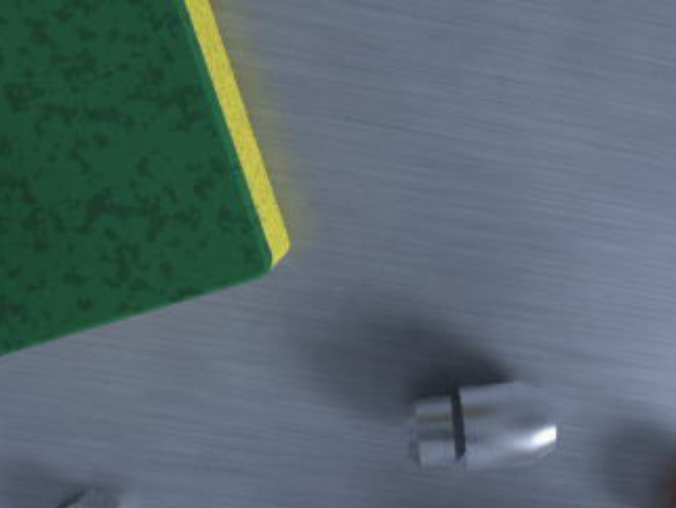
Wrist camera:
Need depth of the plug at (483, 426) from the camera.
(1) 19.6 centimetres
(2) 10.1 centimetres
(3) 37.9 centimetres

(1)

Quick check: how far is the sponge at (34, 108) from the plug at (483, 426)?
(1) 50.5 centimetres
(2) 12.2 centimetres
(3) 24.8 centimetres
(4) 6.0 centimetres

(2)

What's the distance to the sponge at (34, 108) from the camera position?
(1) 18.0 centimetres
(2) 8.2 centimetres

(1)

